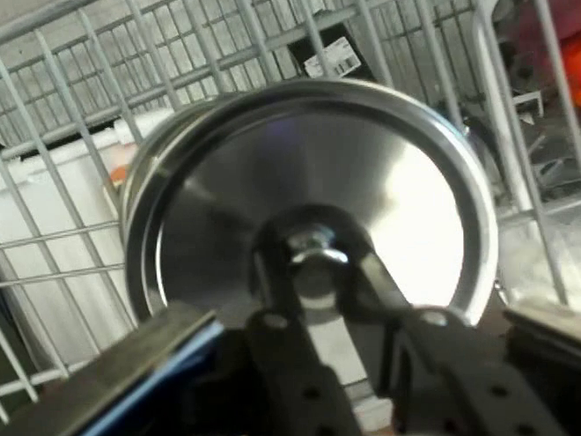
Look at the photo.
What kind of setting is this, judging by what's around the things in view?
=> The things here are surrounded by metal wire mesh, like the sides of a wire basket or cart.
How far does the camera sit from the surface at (526, 394)? Report lengths in cm. Number only.
=> 10.3
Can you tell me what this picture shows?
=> It's a close view from above of a shiny, round metal lid, with dark gripper parts in front of it and wire mesh and assorted items around it.
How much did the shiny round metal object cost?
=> I can't tell its price from the photo.
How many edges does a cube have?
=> A cube has twelve edges.
